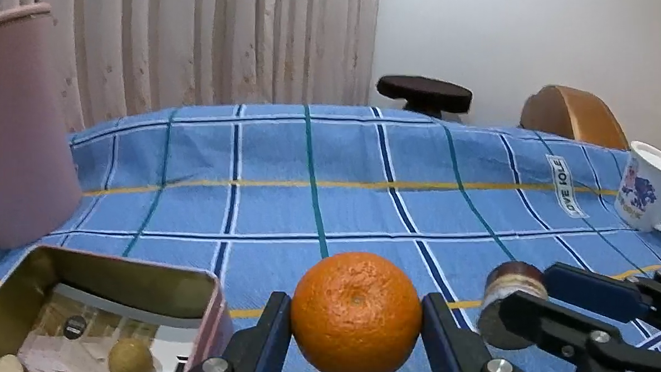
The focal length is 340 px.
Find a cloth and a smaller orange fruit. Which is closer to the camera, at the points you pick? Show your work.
Cloth: at (249, 194), depth ≈ 30.8 cm
Smaller orange fruit: at (355, 305), depth ≈ 10.5 cm
Depths: 10.5 < 30.8
Closer: smaller orange fruit
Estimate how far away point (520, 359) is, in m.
0.178
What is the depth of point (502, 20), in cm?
198.5
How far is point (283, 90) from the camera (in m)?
1.579
